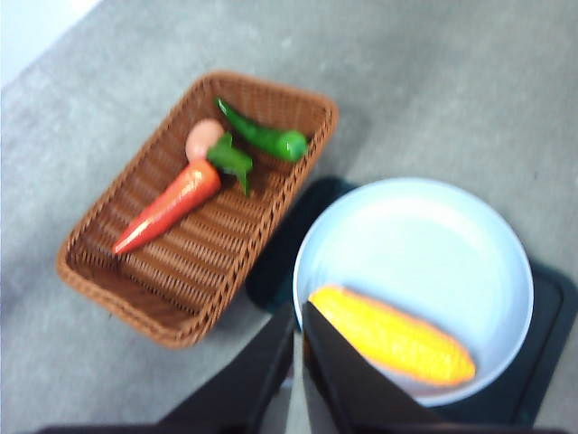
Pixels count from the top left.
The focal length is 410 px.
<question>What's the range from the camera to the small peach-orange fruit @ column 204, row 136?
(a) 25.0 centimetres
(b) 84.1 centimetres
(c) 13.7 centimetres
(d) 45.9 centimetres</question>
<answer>(d)</answer>
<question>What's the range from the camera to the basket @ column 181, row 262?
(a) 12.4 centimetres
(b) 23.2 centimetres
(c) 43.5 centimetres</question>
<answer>(c)</answer>
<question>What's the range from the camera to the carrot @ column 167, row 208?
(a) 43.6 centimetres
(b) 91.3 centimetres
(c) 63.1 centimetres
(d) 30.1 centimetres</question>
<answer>(a)</answer>
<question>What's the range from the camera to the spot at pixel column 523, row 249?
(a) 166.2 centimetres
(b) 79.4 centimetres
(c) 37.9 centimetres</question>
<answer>(c)</answer>
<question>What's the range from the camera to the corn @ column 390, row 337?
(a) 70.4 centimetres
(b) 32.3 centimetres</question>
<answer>(b)</answer>
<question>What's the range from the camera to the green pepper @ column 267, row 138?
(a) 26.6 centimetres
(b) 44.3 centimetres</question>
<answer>(b)</answer>
